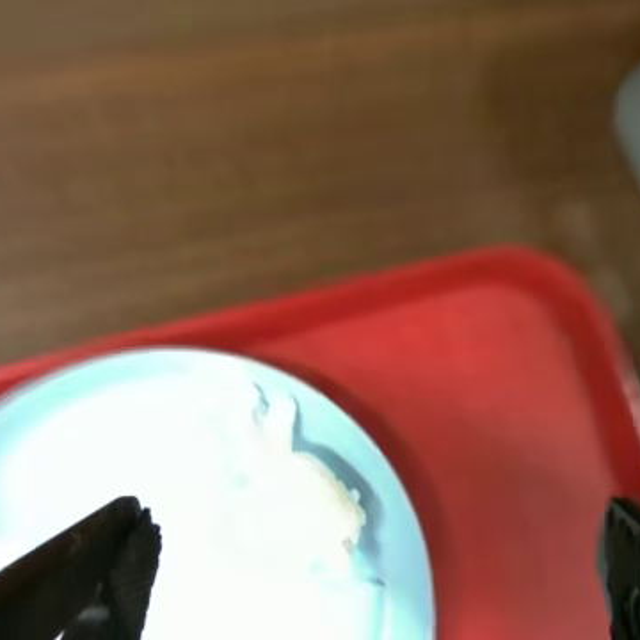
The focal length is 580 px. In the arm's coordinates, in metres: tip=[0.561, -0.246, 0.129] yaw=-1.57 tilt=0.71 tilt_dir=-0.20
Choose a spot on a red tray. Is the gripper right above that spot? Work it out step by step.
Red tray: pixel (461, 347)
Where the gripper would land: (318, 491)
Error right in the picture ≈ 0.061 m
Error up in the picture ≈ 0.059 m
Picture right, in the arm's axes = (cos(yaw), sin(yaw)) = (cos(-1.57), sin(-1.57)) = (0.001, -1.000)
Picture up, in the arm's axes = (-sin(yaw), cos(yaw)) = (1.000, 0.001)
Move = error right × picture right + error up × picture up = 0.061 × (0.001, -1.000) + 0.059 × (1.000, 0.001) = (0.059, -0.061) m
Target = tip + move = (0.561, -0.246) + (0.059, -0.061) = (0.620, -0.307) m
Distance to move = √(0.059² + (-0.061)²) = 0.085 m
Lined up (within 0.02 m)? 0.085 ≥ 0.02, so no
